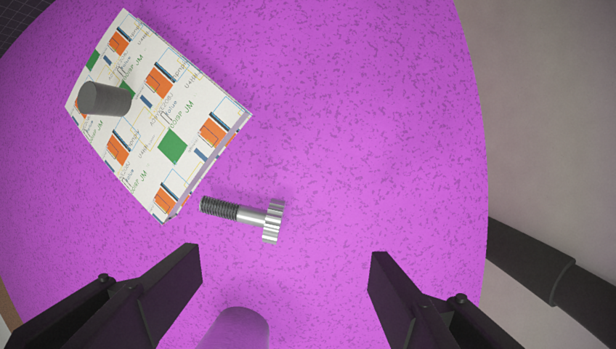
Distance from the jaw tips to the bolt at <248, 215> along the approach axis? Measure in centimeters. Answer in a sentence.
Answer:
I'd say 8.0 cm.
Starting from the current fingertip position, how should the arm move in the gripper frame to reach the book at <156, 117>? Measure in centimeters. Reply in plain English.
Answer:
Should be 11.6 cm to the left, 9.0 cm up and 7.5 cm forward.
would 20 cm of forward travel leave the gripper short of point <333, 121>
Answer:
No.
Gripper needs to face point <333, 121>. What's the shift across and up/down? Measure in centimeters. Tell me briefly.
Answer:
Approximately 3.6 cm to the right and 8.5 cm up.
What's the along-axis gap between the gripper tips and the cylinder at <103, 99>? Measure in centimeters. Tell me briefly.
Answer:
Roughly 3.6 cm ahead of the tips.
What left-right and up-down translation of the end effector aligns it with point <181, 211>, leaving depth alone? Measure in centimeters. Answer in a sentence.
Answer:
Move 11.2 cm to the left and 0.2 cm up.
Tell the distance of the fingers tips to point <165, 144>. Measure in centimeters. Tell me briefly.
Answer:
About 14.7 cm straight-line.
Need depth of point <181, 211> from the camera. Measure in centimeters. Tell me briefly.
Answer:
Somewhere near 22.7 cm.
